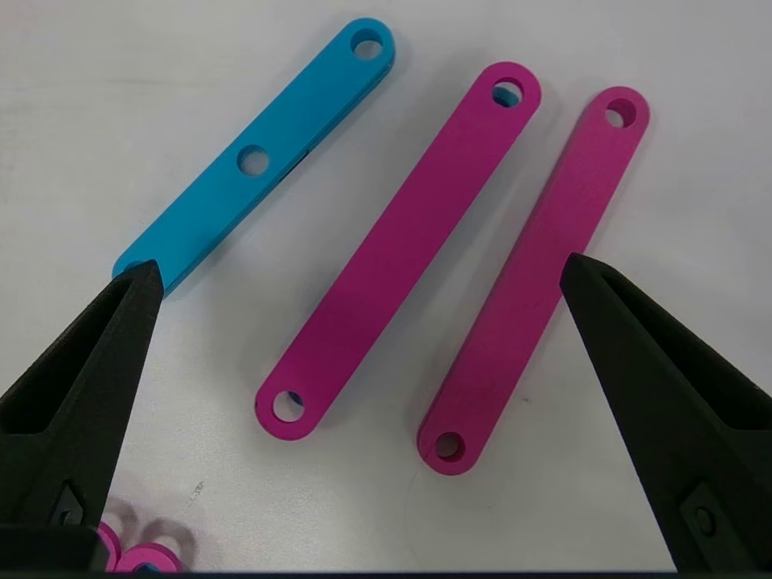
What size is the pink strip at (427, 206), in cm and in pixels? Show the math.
Real span ≈ 13.1 cm
Edge pixels: (269, 433), (524, 68)
Span in pixels = √((524 − 269)² + (433 − 68)²) = 445 px
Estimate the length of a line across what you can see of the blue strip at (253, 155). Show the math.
Real span ≈ 1.9 cm
Edge pixels: (236, 138), (280, 181)
Span in pixels = √((280 − 236)² + (181 − 138)²) = 62 px
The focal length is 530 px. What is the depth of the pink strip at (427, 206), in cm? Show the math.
Depth = focal length × real span / span in pixels = 530 × 13.1 / 445 = 15.6 cm
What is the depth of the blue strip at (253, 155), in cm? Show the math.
Depth = focal length × real span / span in pixels = 530 × 1.9 / 62 = 16.2 cm
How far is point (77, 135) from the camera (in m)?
0.17
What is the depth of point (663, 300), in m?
0.16
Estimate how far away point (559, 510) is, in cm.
15.7
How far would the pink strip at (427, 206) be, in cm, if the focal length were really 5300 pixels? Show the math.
Depth = focal length × real span / span in pixels = 5300 × 13.1 / 445 = 156.0 cm
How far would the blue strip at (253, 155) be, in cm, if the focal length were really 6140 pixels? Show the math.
Depth = focal length × real span / span in pixels = 6140 × 1.9 / 62 = 188.2 cm
